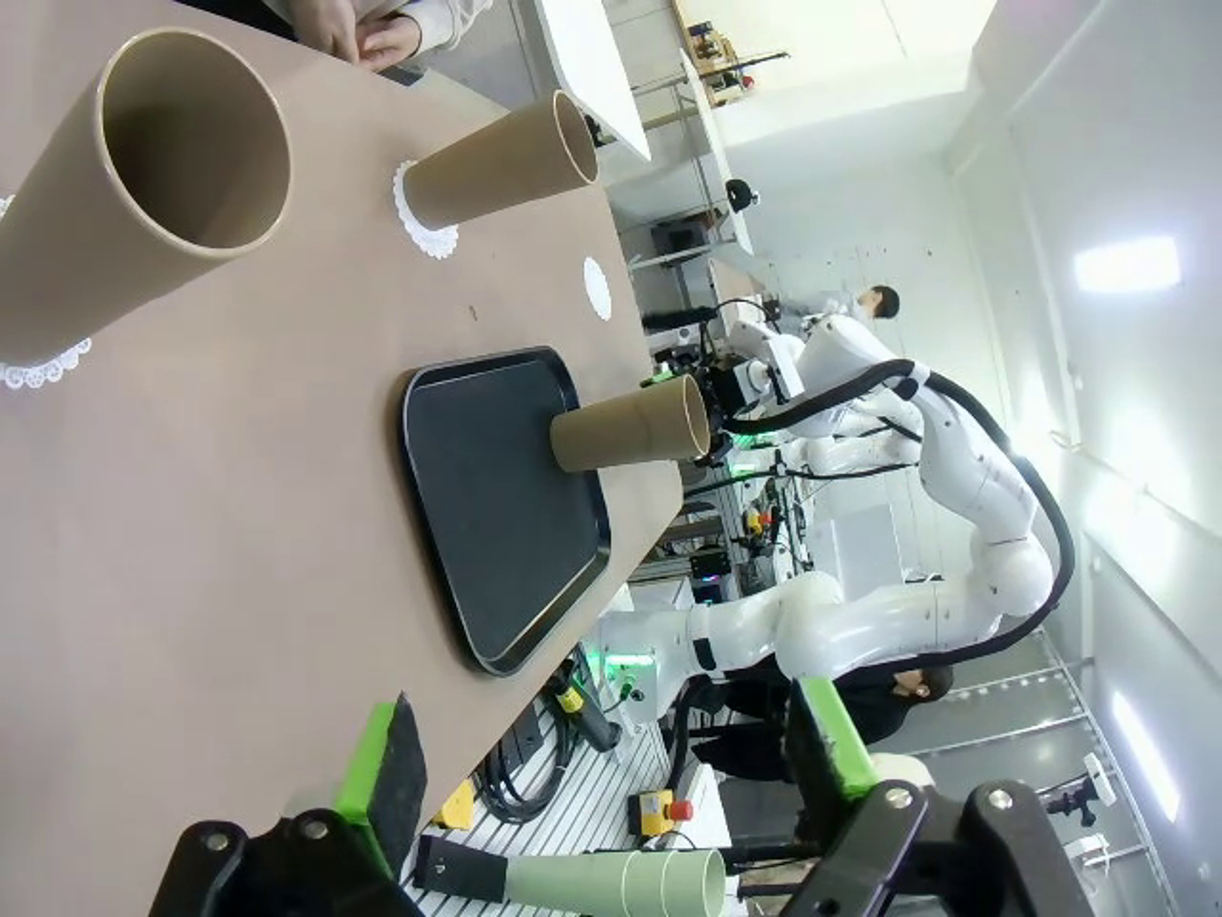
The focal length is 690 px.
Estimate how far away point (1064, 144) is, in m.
2.93
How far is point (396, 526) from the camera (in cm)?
48.2
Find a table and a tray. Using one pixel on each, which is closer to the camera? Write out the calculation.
Table: pixel (230, 554), depth ≈ 33.9 cm
Tray: pixel (499, 507), depth ≈ 62.1 cm
Compare the depths: 33.9 < 62.1
Closer to the camera: table
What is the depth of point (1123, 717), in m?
3.18
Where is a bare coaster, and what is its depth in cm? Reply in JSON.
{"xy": [598, 289], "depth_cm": 100.0}
